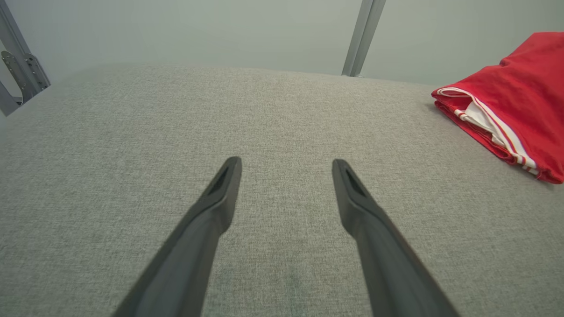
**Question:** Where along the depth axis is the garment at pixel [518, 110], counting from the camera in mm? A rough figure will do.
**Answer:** 275 millimetres

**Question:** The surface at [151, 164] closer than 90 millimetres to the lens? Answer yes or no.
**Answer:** no

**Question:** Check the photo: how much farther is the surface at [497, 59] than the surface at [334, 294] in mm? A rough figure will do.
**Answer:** 576 millimetres

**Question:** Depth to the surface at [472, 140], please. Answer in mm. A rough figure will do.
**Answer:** 288 millimetres

